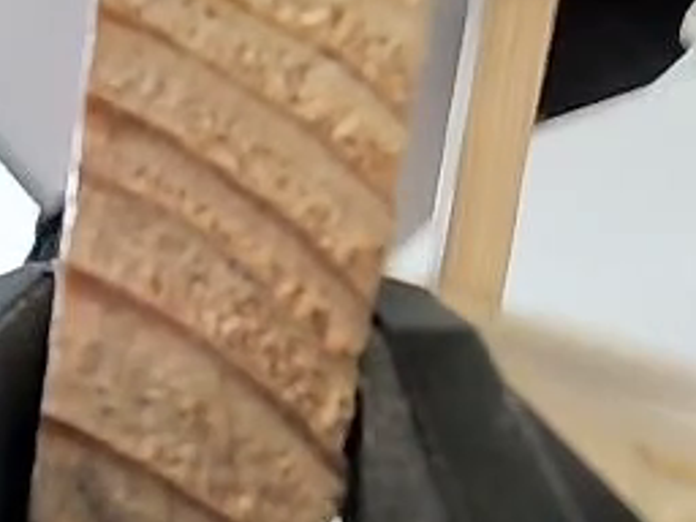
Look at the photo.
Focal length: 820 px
Question: What's the camera's distance to pixel [161, 115]?
Answer: In this image, the depth of pixel [161, 115] is roughly 7.6 cm.

Question: how far away is pixel [142, 376] from the camera in this shot
Answer: The range from the camera to pixel [142, 376] is 7.4 cm.

Question: How far does pixel [330, 156] lie from the point of view of this shot?
Answer: The scene depth at pixel [330, 156] is 7.9 cm.

Question: From the camera, how far is pixel [398, 74]?
Answer: In this image, the depth of pixel [398, 74] is roughly 8.1 cm.

Question: Is the gap between the camera and pixel [120, 509] smaller than 6 cm?
Answer: No

